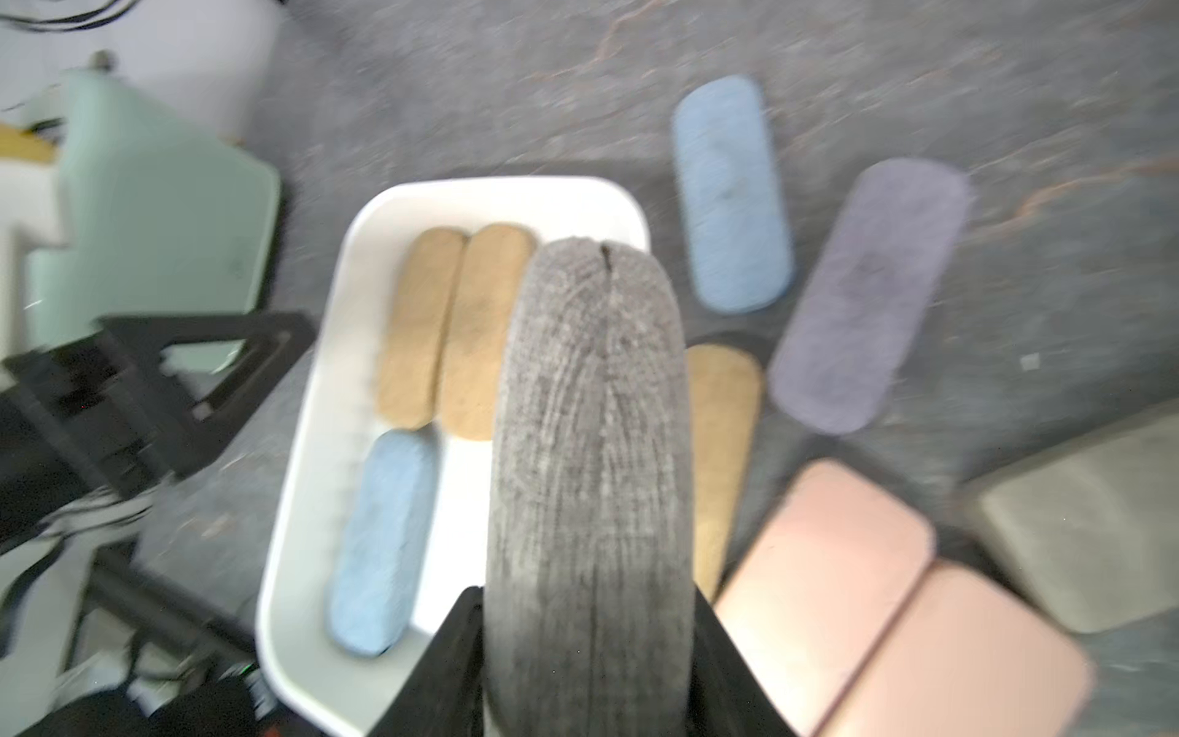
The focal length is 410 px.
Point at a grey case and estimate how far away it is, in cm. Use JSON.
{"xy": [586, 414], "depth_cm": 6.9}
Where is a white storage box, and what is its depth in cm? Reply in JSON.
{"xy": [306, 447], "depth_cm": 32.0}
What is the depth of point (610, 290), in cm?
7.3
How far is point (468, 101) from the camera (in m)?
0.42
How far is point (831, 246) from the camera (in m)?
0.26
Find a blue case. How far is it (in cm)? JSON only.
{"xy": [731, 191], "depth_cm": 27.4}
